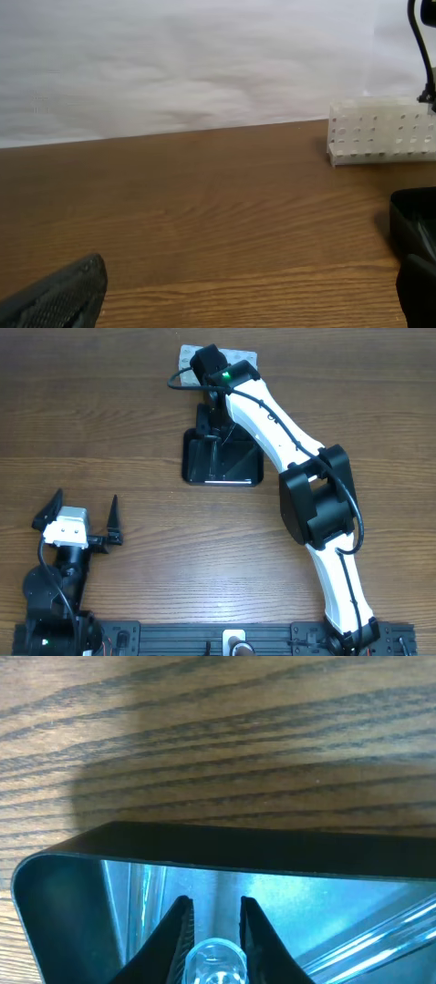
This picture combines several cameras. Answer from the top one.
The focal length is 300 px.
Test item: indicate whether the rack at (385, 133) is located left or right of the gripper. Right
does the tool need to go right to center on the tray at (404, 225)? Yes
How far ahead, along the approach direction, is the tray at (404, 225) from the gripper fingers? 18.0cm
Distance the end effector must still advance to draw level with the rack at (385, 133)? 37.8cm
